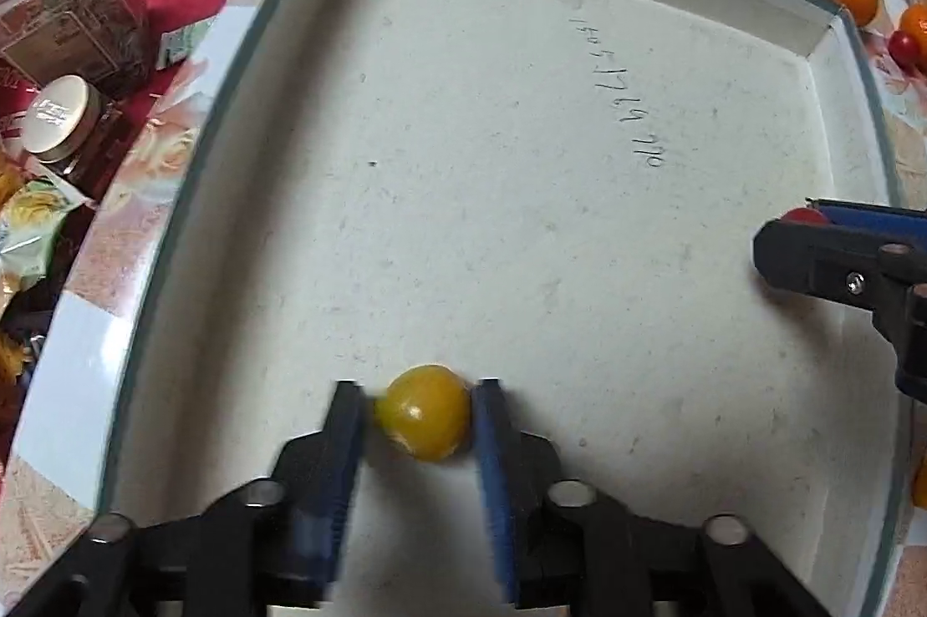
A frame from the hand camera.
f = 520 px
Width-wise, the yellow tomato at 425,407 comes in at 2.1 cm.
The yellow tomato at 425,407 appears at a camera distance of 11.2 cm.
